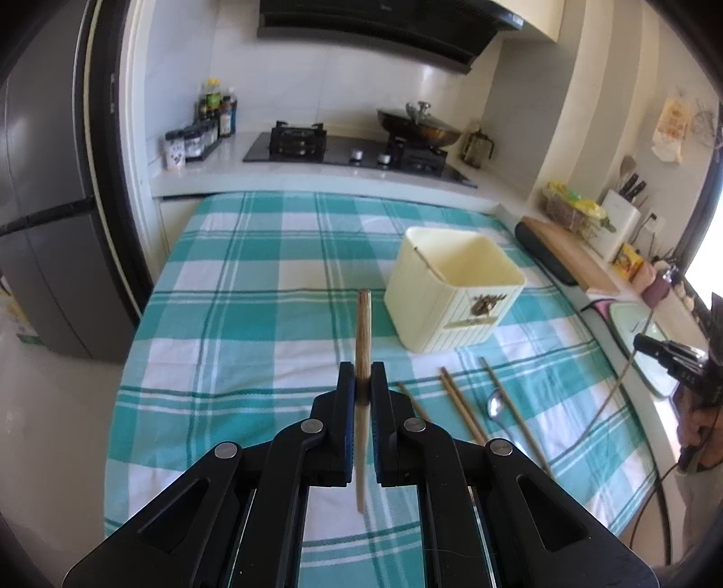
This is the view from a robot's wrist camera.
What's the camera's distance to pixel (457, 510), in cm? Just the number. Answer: 4.2
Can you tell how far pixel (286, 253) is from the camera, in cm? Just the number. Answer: 48.4
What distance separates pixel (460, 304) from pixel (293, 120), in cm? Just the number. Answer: 108.2
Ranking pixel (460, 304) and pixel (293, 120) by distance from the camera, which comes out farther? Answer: pixel (293, 120)
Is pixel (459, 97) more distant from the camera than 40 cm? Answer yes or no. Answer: Yes
